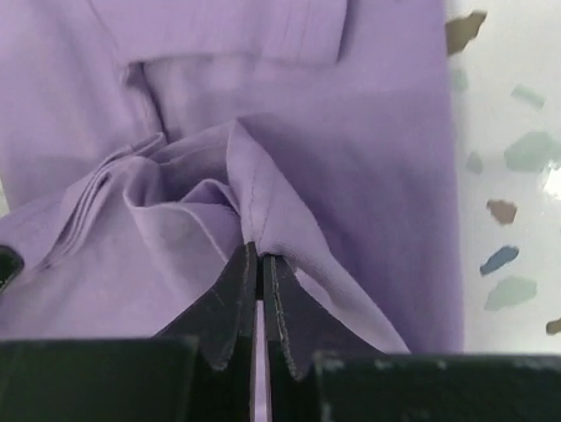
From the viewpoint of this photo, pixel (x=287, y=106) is 19.0 centimeters away.
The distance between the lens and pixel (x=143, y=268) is 21.8 centimeters.
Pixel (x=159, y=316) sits 23.0 centimeters from the camera.
